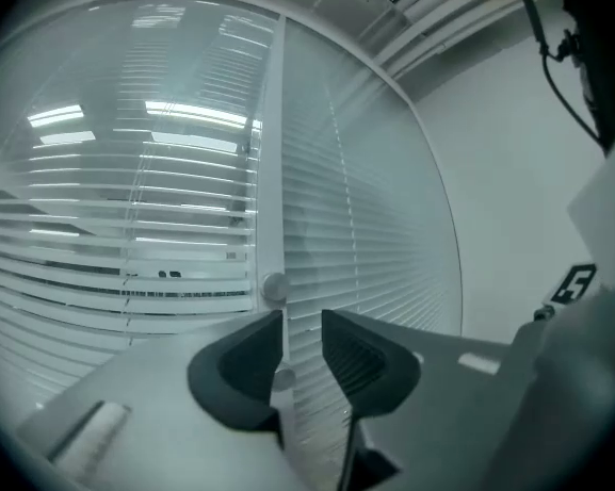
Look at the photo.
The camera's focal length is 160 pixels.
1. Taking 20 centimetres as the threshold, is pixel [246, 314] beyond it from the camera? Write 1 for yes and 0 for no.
0
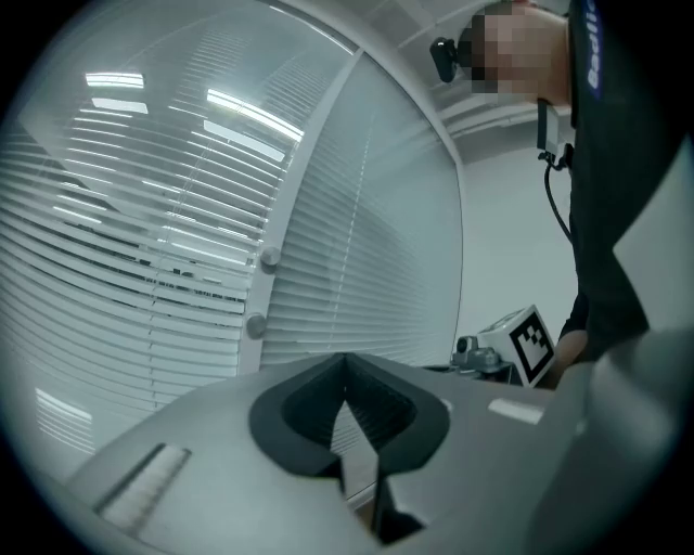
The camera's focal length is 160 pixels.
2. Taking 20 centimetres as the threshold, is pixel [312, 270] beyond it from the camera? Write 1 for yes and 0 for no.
1
